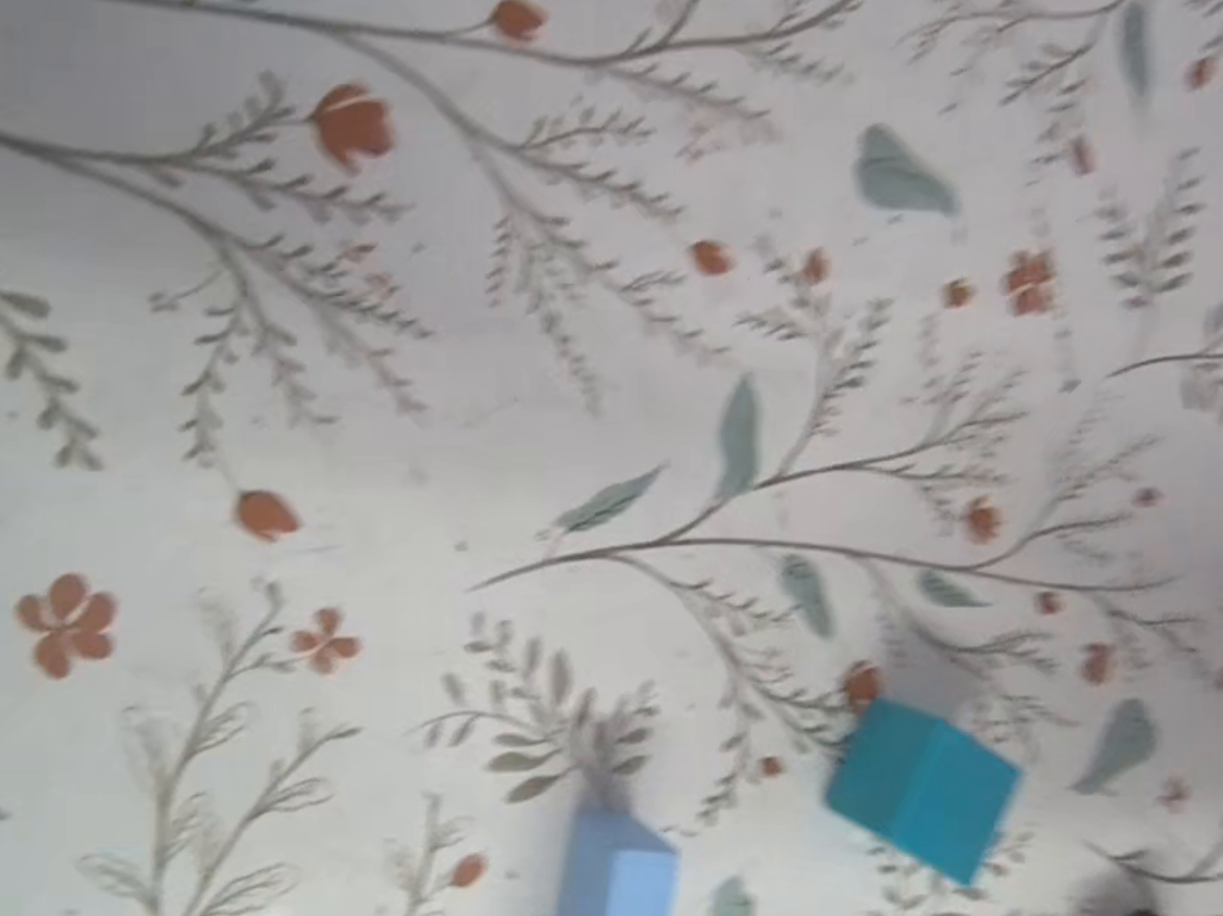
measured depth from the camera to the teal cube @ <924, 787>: 24 centimetres
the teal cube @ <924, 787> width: 4 centimetres
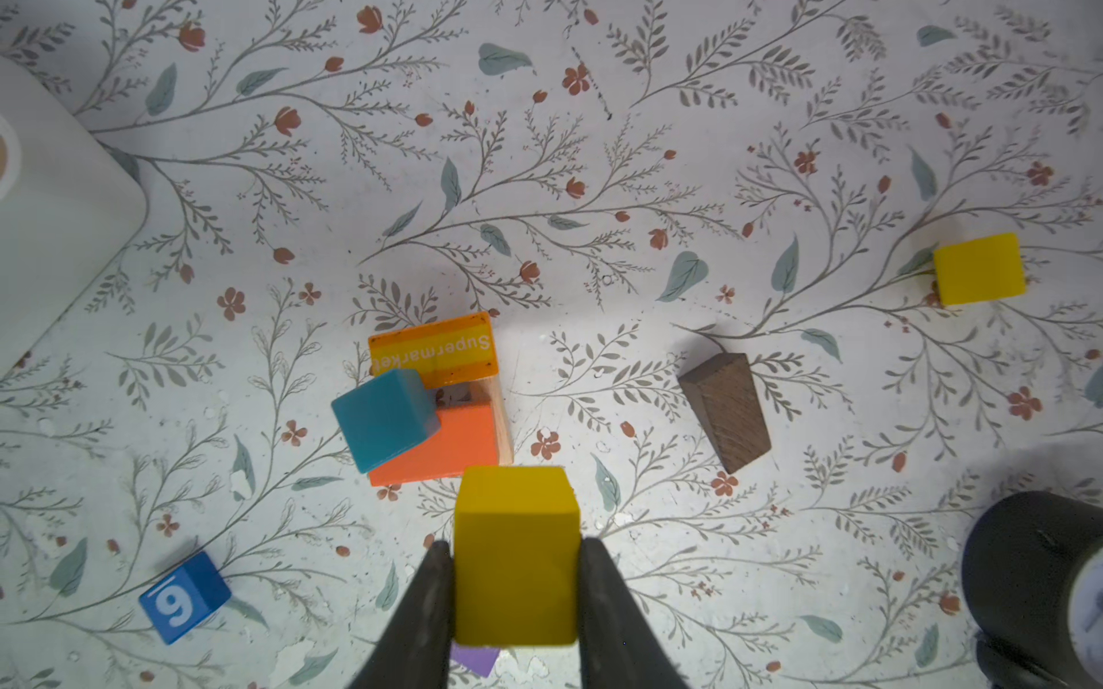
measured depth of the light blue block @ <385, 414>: 15 centimetres
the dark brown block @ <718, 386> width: 3 centimetres
